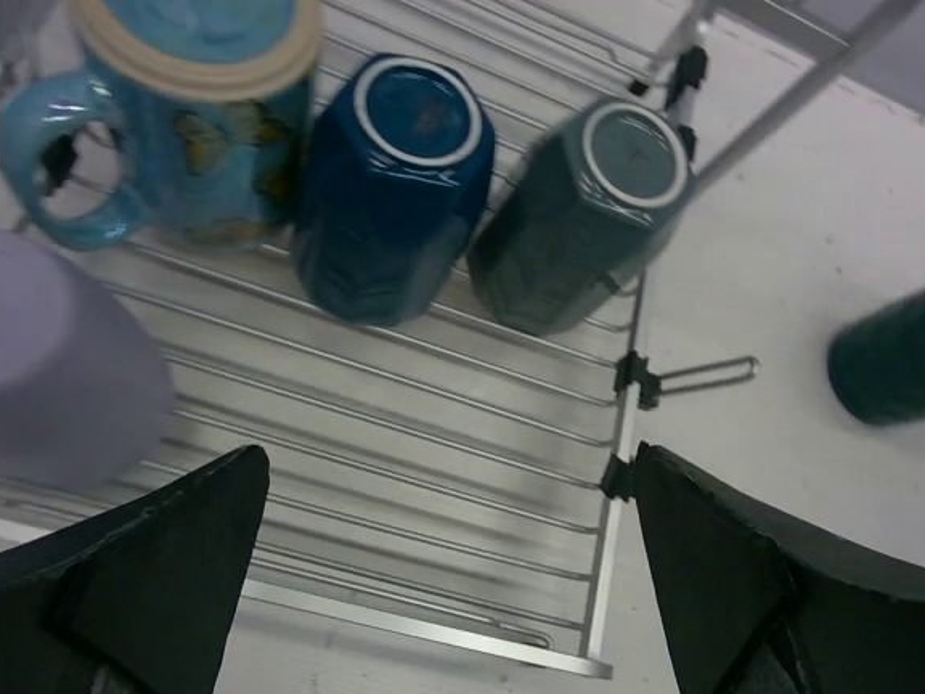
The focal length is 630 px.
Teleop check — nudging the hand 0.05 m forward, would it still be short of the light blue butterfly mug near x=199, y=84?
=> yes
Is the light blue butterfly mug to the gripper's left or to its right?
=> left
